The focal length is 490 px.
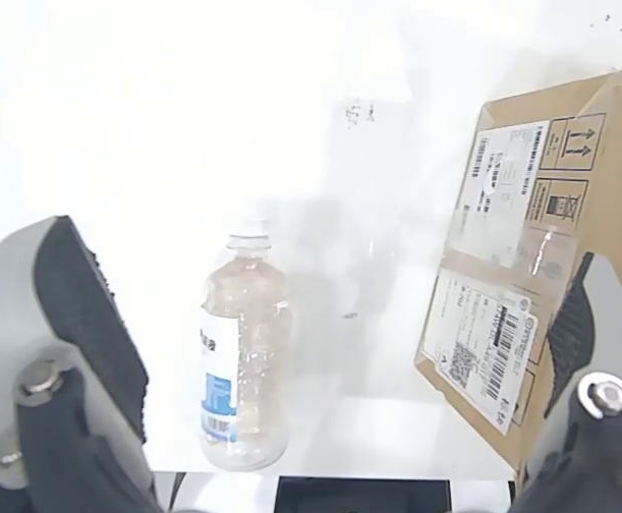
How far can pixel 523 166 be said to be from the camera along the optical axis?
311mm

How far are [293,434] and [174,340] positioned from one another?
0.131 metres

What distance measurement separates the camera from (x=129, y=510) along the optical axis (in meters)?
0.072

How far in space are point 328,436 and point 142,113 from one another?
12.11 inches

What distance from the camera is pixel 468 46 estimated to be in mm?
391

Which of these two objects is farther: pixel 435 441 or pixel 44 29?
pixel 435 441

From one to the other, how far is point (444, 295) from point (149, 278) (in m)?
0.235

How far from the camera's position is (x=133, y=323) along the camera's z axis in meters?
0.386

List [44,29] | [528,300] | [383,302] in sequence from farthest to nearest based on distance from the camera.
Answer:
[383,302]
[44,29]
[528,300]

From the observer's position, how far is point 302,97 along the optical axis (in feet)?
1.234

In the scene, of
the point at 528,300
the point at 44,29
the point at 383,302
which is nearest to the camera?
the point at 528,300

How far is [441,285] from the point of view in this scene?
0.406 meters

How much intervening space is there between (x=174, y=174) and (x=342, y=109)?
140mm

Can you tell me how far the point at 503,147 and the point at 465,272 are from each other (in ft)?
0.318

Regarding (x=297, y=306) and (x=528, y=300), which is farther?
(x=297, y=306)

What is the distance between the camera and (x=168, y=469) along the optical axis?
41.6 cm

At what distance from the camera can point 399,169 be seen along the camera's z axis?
1.312 feet

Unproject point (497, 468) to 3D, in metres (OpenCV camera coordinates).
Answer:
(0.182, 0.208, 0.471)

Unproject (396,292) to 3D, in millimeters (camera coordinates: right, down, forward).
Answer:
(74, 31, 419)

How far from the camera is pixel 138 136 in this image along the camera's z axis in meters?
0.362

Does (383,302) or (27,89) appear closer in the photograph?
(27,89)

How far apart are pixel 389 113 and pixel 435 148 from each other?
0.049 meters

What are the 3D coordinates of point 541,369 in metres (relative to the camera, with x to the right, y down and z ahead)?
(0.120, 0.059, 0.249)
